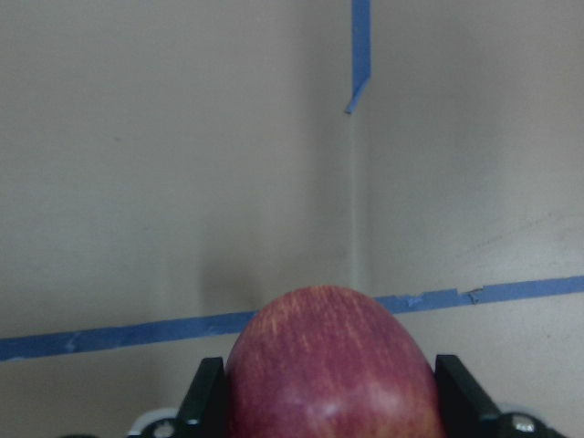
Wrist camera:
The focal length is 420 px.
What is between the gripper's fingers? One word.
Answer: Apple
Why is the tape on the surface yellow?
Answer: The tape on the surface is blue, not yellow.
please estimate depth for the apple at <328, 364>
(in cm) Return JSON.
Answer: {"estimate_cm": 14.7}
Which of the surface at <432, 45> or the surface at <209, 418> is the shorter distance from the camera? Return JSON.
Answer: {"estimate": "surface at <209, 418>"}
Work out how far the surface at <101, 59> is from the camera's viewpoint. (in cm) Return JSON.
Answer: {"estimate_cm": 18.3}
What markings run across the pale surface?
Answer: Strips of blue tape run across it.
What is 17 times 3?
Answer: 51
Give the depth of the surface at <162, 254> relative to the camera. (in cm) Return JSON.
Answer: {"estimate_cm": 19.5}
